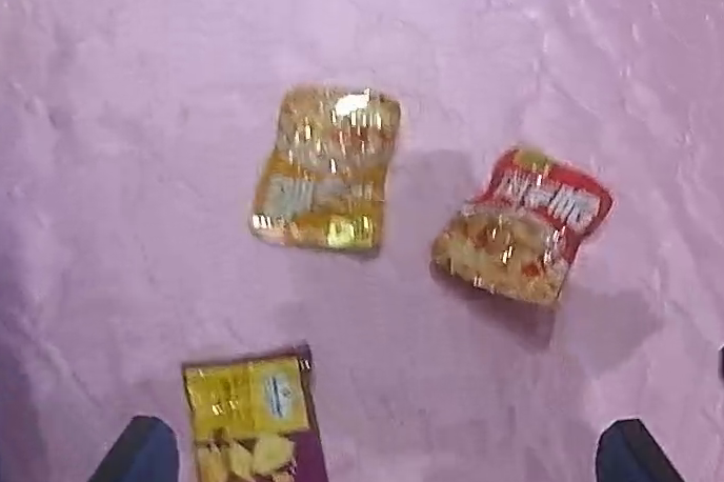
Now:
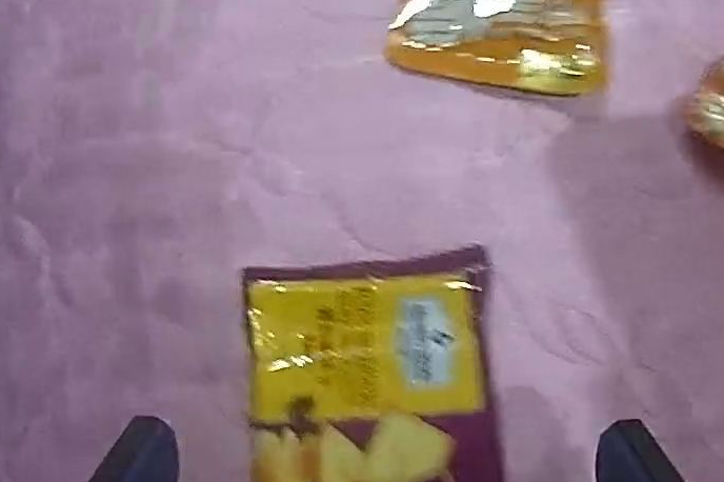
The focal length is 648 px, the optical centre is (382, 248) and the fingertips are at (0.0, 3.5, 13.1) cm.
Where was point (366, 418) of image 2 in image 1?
[251, 436]
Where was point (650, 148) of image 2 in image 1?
[410, 274]
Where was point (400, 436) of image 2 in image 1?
[269, 444]
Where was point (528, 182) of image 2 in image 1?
[335, 303]
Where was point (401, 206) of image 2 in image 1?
[263, 322]
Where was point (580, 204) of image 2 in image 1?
[365, 313]
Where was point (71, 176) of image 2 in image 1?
[73, 314]
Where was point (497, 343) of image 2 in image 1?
[316, 394]
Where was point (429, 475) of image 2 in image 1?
[285, 462]
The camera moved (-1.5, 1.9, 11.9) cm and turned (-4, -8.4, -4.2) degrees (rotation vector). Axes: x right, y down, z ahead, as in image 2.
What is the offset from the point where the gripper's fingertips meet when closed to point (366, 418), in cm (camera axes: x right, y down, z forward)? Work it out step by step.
Match in image 1: (251, 436)
Lens distortion: too large to triangulate
Estimated depth ≈ 12.1 cm
Right of the camera = (x − centre x) × depth ÷ focal length = (366 − 382) × 12.1 ÷ 648 = -0.3 cm
Down from the camera = (y − centre y) × depth ÷ focal length = (418 − 248) × 12.1 ÷ 648 = 3.2 cm
From the fingertips = (right, down, depth) − fingertips = (-0.3, 3.2, 12.1) − (0.0, 3.5, 13.1) = (-0.3, -0.3, -1.0) cm
Would closing now pinch that exact spot? yes
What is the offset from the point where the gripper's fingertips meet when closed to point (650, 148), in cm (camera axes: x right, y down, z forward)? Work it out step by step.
Match in image 1: (410, 274)
Lens distortion: too large to triangulate
Estimated depth ≈ 14.7 cm
Right of the camera ≈ 6.6 cm
Down from the camera ≈ -2.4 cm
From the fingertips = (right, down, depth) − fingertips = (6.6, -2.4, 14.7) − (0.0, 3.5, 13.1) = (6.6, -5.9, 1.6) cm
Would closing now pinch that exact spot? no
